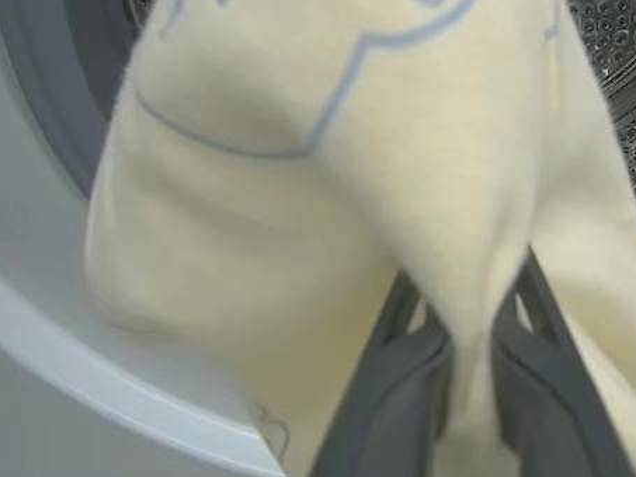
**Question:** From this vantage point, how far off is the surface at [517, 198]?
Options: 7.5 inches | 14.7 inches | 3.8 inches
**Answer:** 3.8 inches

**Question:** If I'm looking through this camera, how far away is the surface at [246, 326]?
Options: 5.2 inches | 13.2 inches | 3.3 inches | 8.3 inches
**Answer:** 5.2 inches

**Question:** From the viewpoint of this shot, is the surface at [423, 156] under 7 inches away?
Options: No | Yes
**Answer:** Yes

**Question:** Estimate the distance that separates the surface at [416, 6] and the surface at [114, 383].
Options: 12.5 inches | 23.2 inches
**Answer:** 12.5 inches

